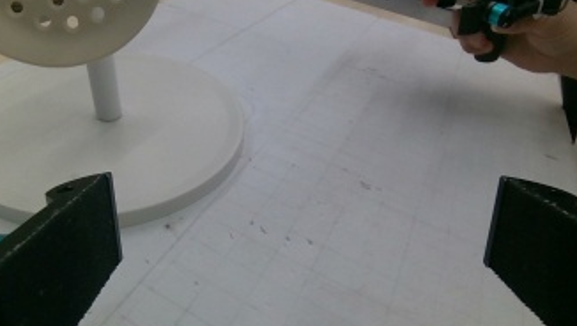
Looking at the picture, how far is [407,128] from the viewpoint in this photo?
1.211 ft

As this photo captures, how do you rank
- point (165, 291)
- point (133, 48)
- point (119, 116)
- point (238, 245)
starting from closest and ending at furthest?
point (165, 291)
point (238, 245)
point (119, 116)
point (133, 48)

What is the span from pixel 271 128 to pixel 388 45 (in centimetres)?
27.1

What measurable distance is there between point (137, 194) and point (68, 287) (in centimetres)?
17.3

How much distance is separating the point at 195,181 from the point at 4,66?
0.239 metres

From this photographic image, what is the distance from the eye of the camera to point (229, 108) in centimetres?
32.5

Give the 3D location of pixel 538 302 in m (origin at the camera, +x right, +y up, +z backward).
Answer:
(0.051, -0.029, -0.081)

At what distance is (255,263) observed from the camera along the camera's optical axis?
225 millimetres

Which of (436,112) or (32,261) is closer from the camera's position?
(32,261)

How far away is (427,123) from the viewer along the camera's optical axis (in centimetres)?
38.2

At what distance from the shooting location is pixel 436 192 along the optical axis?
30.5 centimetres

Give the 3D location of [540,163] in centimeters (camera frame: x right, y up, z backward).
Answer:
(22.8, -0.1, -36.1)

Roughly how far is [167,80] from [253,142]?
104 mm

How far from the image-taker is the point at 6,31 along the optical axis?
0.188 meters

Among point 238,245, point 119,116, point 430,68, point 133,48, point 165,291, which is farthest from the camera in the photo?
point 430,68

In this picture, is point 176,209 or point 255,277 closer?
point 255,277

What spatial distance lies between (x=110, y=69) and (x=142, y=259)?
0.137m

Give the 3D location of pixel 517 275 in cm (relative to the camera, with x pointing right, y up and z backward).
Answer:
(5.0, -2.5, -8.7)

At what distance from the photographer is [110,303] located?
0.189 meters

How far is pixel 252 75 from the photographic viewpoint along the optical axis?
15.73 inches

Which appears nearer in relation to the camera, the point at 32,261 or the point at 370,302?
the point at 32,261

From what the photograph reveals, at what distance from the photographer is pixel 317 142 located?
1.076 feet

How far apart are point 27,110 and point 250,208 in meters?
0.185
